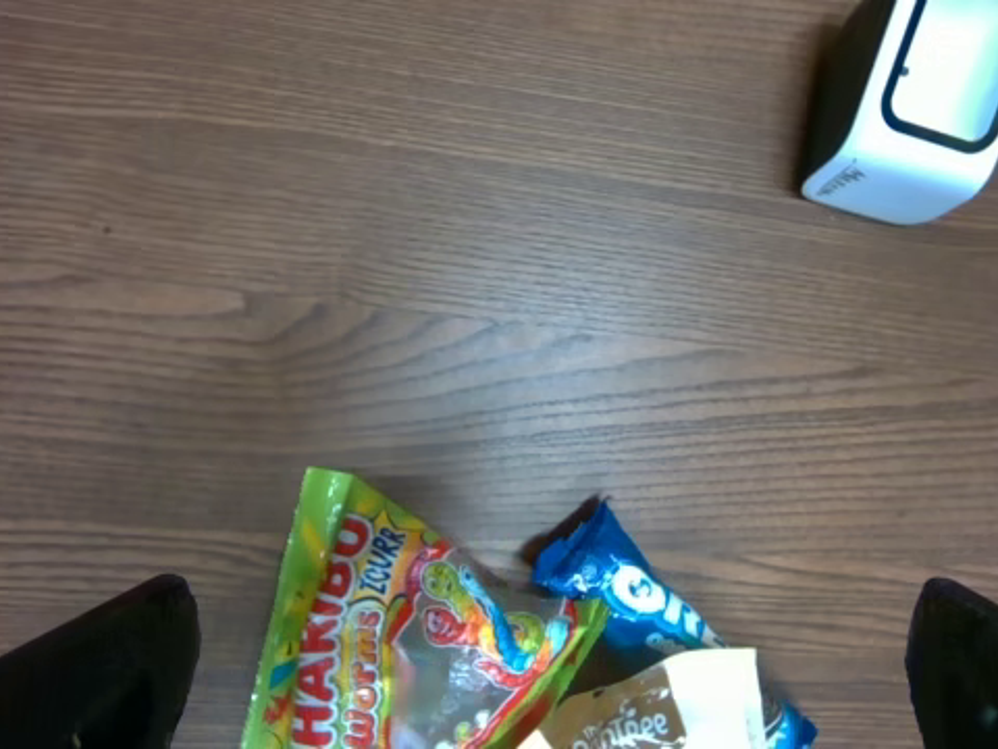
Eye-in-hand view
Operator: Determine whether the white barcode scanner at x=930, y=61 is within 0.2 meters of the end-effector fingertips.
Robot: no
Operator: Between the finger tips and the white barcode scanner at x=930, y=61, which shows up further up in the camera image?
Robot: the white barcode scanner at x=930, y=61
